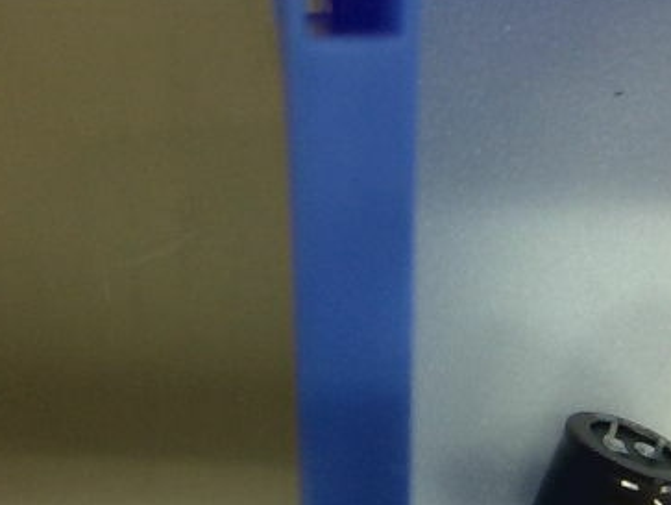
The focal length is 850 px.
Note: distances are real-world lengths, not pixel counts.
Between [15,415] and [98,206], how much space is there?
0.104 m

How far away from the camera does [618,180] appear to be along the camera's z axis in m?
0.281

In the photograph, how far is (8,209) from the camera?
34.0cm

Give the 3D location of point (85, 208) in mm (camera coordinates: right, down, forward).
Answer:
(-100, -18, 339)

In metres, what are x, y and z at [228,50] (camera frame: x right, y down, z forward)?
(-0.040, -0.075, 0.320)

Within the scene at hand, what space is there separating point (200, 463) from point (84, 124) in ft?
0.501

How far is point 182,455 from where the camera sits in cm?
37.0

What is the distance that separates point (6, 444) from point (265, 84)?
0.196 metres

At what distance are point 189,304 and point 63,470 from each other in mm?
100

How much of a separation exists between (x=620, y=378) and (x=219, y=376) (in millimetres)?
160

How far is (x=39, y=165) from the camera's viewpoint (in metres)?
0.334

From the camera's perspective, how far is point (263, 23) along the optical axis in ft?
1.040

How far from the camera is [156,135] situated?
0.330m

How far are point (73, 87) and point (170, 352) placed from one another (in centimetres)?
11.4

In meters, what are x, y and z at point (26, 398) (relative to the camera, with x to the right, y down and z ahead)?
(-0.133, 0.063, 0.364)

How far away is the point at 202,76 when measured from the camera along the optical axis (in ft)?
1.060

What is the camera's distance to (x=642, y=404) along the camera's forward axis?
30.6cm

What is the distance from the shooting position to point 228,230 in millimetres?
340
